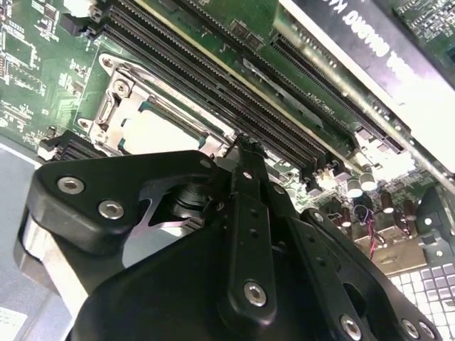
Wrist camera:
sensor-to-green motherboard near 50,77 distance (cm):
16.4
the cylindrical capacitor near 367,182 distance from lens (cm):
16.4
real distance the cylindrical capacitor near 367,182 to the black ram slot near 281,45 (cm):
9.6
